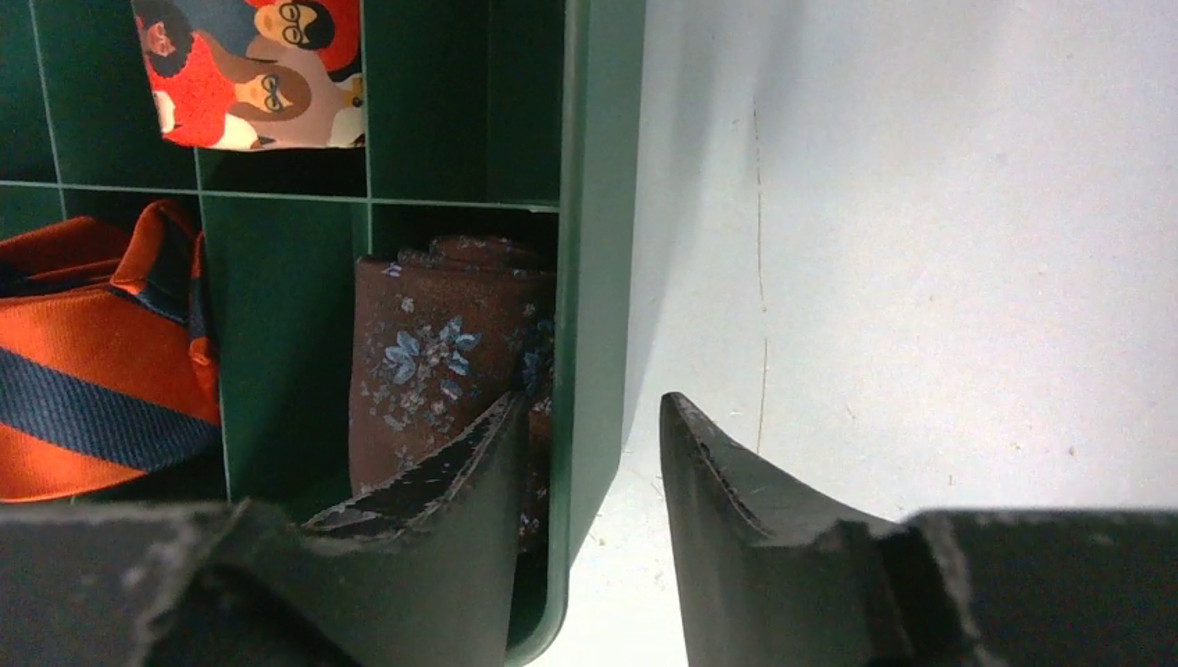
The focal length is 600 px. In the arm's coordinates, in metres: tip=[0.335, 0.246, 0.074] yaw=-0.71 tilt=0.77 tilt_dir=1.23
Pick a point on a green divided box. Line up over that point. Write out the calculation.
Green divided box: at (500, 77)
Spot straight below the gripper: (591, 406)
Gap right in the picture ≈ -0.053 m
Gap up in the picture ≈ 0.095 m
Picture right, in the arm's axes = (cos(yaw), sin(yaw)) = (cos(-0.71), sin(-0.71)) = (0.758, -0.652)
Picture up, in the arm's axes = (-sin(yaw), cos(yaw)) = (0.652, 0.758)
Move = gap right × picture right + gap up × picture up = -0.053 × (0.758, -0.652) + 0.095 × (0.652, 0.758) = (0.022, 0.107) m
Target = tip + move = (0.335, 0.246) + (0.022, 0.107) = (0.357, 0.353) m
Distance to move = √(0.022² + 0.107²) = 0.109 m
Lined up to begin with (within 0.02 m)? 0.109 ≥ 0.02, so no
